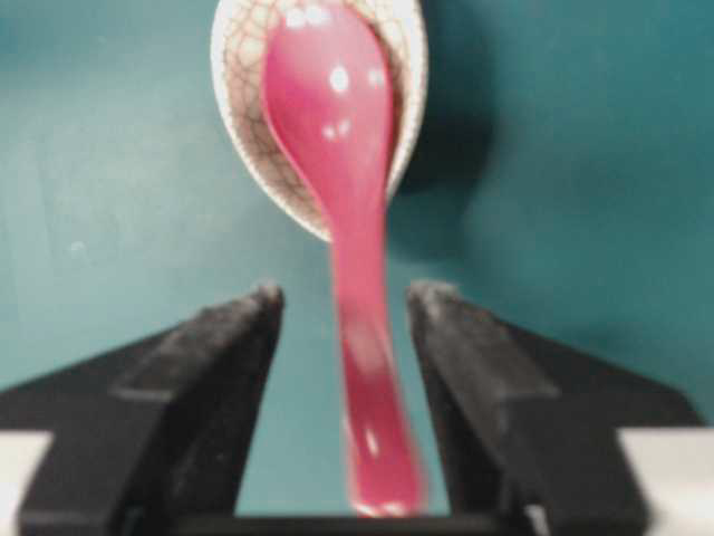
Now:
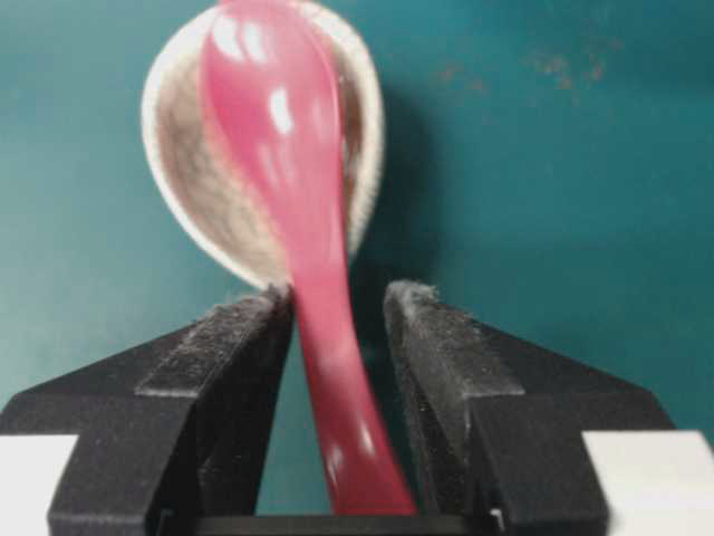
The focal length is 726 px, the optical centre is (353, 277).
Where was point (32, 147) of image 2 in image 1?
[125, 92]
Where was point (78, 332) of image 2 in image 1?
[197, 257]
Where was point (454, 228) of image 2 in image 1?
[505, 130]
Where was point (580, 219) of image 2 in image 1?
[630, 108]
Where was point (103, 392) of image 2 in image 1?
on the gripper
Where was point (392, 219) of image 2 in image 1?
[446, 127]
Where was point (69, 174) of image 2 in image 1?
[160, 115]
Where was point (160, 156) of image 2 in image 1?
[228, 115]
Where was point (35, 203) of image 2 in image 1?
[139, 146]
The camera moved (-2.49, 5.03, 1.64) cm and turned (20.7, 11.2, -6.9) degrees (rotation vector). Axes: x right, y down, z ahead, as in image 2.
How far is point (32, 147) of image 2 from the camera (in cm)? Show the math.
Match in image 1: (125, 92)
Lens distortion: small
With the camera's turn undone = (125, 92) rotated by (-20.7, -11.2, 6.9) degrees = (-24, 318)
Shift in y = 318 - 147 = 171 px
Pixels from centre = 318 - 277 = 41 px
Depth = (focal length * move down - pixels from centre * move ahead) / shift = (726 * 5.03 - 41 * 1.64) / 171 = (3651.78 - 67.24) / 171 = 3584.54 / 171 = 21.0 cm
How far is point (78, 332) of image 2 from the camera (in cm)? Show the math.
Match in image 1: (197, 257)
Lens distortion: small
With the camera's turn undone = (197, 257) rotated by (-20.7, -11.2, 6.9) degrees = (12, 506)
Shift in y = 506 - 332 = 174 px
Pixels from centre = 506 - 277 = 229 px
Depth = (focal length * move down - pixels from centre * move ahead) / shift = (726 * 5.03 - 229 * 1.64) / 174 = (3651.78 - 375.56) / 174 = 3276.22 / 174 = 18.8 cm
